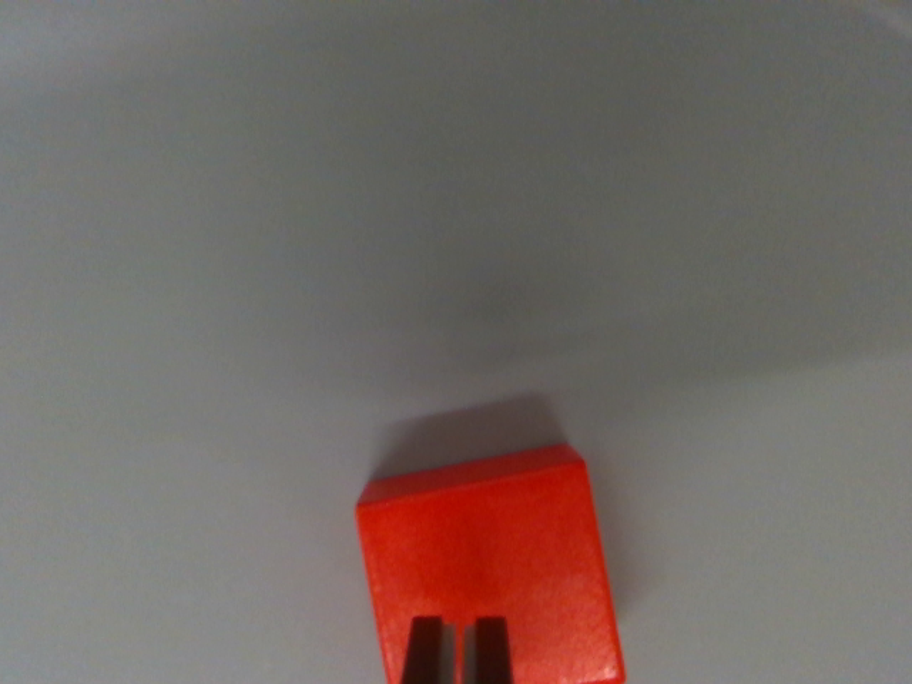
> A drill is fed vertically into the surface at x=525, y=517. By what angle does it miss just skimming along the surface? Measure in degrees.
88
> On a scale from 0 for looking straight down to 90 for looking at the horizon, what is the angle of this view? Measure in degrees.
2
